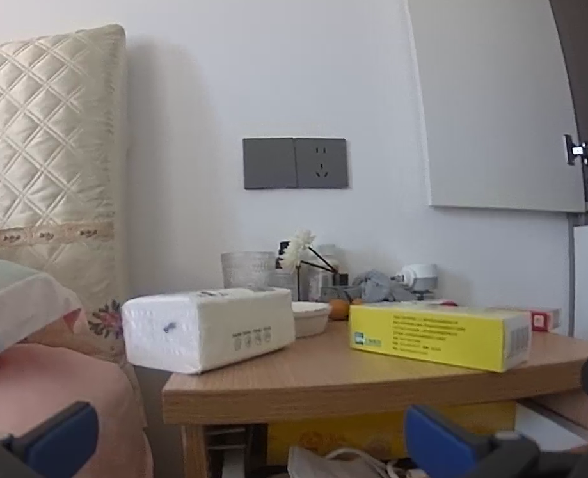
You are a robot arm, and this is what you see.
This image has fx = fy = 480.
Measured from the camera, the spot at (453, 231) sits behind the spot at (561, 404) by 40.8 centimetres.
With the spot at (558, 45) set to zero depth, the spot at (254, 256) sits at -17.3 centimetres.
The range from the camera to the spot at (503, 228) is 81.5 centimetres.
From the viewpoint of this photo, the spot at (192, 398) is 29.4 centimetres away.
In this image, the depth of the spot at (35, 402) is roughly 33.5 centimetres.
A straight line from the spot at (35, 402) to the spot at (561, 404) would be 48.7 centimetres long.
